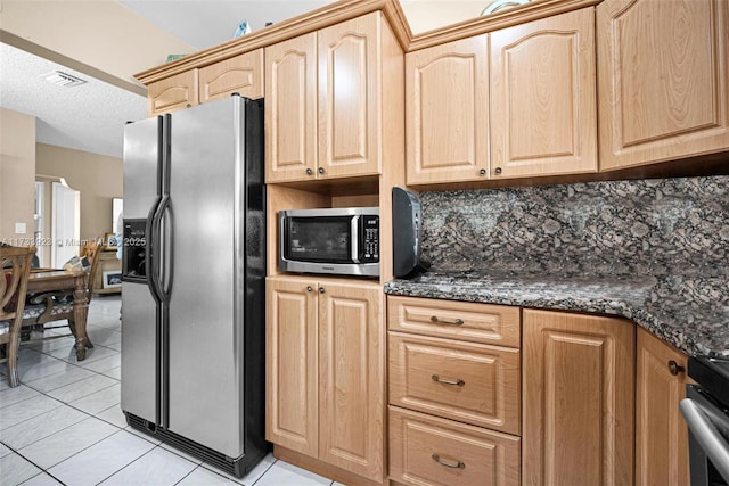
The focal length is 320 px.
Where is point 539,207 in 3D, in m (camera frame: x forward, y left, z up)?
(1.70, -0.92, 0.19)

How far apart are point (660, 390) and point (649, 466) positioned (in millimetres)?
239

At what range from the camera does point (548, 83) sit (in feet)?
4.77

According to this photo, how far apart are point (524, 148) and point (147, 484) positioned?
230 cm

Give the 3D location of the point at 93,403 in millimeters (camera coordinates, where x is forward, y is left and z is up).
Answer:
(2156, 1802, -1070)

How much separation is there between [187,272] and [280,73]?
107 centimetres

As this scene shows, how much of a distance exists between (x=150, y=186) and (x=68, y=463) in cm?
143

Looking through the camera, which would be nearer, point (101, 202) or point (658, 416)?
point (658, 416)

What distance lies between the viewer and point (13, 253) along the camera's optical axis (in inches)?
88.2

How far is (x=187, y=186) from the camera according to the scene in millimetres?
1572

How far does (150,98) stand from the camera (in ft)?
6.52

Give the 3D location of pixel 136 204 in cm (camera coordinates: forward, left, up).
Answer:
(174, 123, 21)

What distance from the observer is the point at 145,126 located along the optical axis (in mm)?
1699

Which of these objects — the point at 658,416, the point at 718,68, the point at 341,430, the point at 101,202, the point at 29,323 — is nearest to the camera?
the point at 658,416

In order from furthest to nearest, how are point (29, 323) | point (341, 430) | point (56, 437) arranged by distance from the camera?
point (29, 323) > point (56, 437) > point (341, 430)

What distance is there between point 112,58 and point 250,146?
1.43 metres

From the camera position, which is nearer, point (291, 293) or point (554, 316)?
point (554, 316)

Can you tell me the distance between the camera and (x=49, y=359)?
292 centimetres

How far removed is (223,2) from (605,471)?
297cm

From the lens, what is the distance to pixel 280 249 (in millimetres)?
1619

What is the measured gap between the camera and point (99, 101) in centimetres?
387

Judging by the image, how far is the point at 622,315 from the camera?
1.02 m

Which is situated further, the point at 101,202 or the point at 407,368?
the point at 101,202
